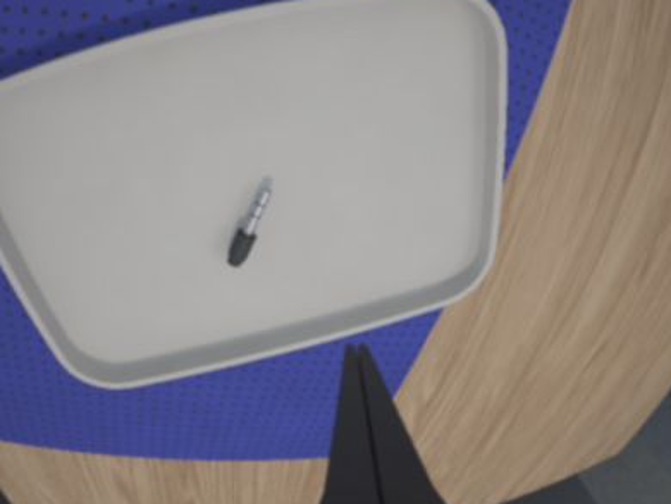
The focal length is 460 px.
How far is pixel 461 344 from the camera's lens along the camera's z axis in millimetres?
393

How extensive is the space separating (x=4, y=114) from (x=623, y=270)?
1.770ft

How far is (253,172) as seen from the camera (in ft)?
0.81

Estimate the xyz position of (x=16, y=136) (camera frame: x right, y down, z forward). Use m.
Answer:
(-0.168, -0.060, 0.194)

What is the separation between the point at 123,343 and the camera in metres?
0.28

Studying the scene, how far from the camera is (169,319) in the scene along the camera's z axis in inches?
11.22

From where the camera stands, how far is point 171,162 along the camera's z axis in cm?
23.0

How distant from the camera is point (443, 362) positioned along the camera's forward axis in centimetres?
39.9

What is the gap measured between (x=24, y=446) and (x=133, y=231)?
0.874 ft

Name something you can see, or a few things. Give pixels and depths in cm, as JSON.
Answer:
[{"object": "plug", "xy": [248, 231], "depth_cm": 25.6}, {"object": "tray", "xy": [193, 153], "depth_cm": 23.1}]

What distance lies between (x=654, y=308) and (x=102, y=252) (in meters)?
0.61

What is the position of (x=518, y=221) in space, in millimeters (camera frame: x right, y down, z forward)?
(141, -23, 331)

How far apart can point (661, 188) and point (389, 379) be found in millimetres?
325

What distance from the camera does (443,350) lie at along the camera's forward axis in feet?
1.27

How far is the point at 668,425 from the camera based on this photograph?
1.52 m
